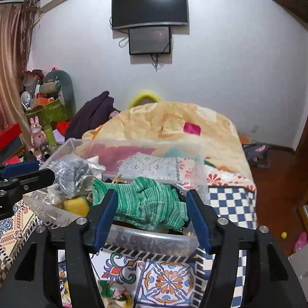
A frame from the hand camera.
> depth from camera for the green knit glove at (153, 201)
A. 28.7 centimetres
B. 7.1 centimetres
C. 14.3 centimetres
C. 14.3 centimetres
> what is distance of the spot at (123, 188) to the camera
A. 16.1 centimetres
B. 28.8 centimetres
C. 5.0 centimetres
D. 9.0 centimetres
A. 16.1 centimetres
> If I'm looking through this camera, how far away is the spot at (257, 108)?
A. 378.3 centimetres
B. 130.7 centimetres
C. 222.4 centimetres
B. 130.7 centimetres
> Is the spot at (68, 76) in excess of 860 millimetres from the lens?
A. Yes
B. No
A. Yes
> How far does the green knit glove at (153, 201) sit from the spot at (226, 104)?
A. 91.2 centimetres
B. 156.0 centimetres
B. 156.0 centimetres
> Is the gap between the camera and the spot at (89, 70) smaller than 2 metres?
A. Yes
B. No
A. Yes
